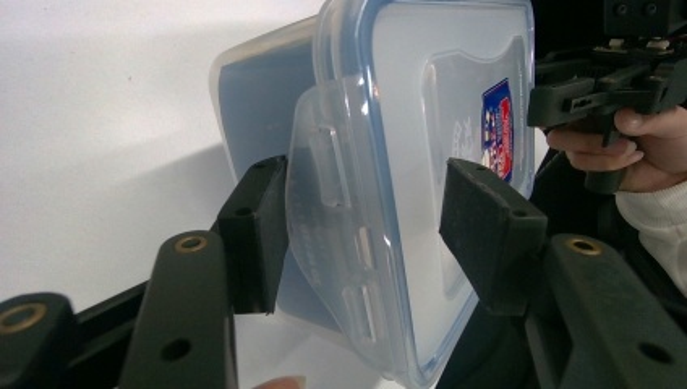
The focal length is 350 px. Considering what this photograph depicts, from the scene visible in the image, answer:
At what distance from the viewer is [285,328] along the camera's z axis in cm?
15.0

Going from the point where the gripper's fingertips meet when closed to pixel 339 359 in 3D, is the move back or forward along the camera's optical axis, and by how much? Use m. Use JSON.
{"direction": "forward", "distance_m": 0.050}

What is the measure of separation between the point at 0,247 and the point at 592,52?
13.88 inches

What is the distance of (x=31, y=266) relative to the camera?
0.106m

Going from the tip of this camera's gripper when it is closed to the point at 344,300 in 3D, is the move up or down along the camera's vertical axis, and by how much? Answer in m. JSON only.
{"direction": "down", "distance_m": 0.033}

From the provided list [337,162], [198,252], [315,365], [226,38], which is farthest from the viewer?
[226,38]

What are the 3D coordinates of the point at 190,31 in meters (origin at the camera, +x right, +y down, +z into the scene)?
(-0.078, -0.083, 0.177)

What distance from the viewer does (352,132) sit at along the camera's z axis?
0.295 feet

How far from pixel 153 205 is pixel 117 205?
0.039ft

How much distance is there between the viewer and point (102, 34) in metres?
0.147

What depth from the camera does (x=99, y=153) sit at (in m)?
0.129

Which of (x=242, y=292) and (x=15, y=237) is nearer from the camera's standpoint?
(x=242, y=292)

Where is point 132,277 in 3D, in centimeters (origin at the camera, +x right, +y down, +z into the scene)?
(-7.4, 2.9, 12.1)

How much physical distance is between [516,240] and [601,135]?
0.220 m

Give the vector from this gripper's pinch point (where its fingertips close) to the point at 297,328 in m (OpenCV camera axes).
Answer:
(-0.030, 0.056, 0.042)

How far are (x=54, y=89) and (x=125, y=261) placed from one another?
69mm

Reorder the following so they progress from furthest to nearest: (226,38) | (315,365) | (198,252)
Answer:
(226,38), (315,365), (198,252)

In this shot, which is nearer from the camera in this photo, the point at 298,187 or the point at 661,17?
the point at 298,187

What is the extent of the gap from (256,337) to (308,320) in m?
0.023

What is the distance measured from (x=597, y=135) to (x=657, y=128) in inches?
1.23

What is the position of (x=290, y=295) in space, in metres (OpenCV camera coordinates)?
(-0.022, 0.042, 0.146)

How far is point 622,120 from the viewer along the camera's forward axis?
21.3 centimetres

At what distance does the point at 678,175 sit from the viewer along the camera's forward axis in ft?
0.879

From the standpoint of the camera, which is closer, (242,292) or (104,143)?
(242,292)

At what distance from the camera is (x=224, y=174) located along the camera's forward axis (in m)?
0.160

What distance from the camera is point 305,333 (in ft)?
0.509

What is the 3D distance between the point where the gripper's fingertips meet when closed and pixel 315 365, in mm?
86
